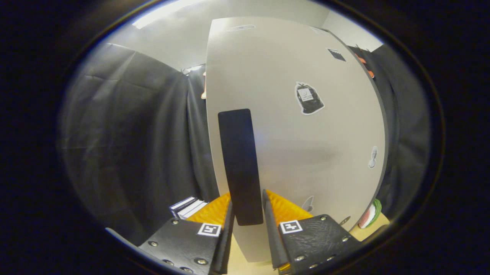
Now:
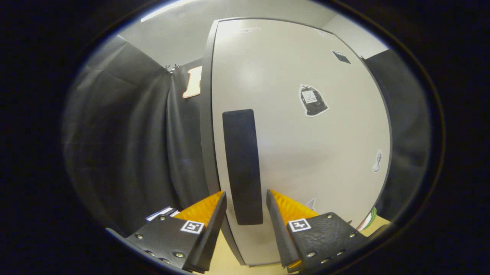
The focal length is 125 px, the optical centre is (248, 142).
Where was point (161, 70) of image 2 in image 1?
[177, 74]
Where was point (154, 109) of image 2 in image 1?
[176, 110]
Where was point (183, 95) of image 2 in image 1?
[202, 96]
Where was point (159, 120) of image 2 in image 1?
[181, 120]
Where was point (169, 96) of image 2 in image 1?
[188, 98]
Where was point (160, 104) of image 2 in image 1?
[181, 106]
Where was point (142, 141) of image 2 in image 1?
[166, 140]
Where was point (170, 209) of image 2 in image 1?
[192, 199]
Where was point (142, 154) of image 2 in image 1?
[167, 151]
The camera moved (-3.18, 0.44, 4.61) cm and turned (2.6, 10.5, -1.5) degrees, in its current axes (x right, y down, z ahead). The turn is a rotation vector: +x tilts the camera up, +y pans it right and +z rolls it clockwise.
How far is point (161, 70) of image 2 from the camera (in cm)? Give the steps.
Same point in image 1: (177, 74)
Lens distortion: too large to triangulate
Estimated depth ≈ 63.3 cm
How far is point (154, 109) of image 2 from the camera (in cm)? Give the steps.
Same point in image 1: (176, 110)
Lens distortion: too large to triangulate
Estimated depth ≈ 60.8 cm
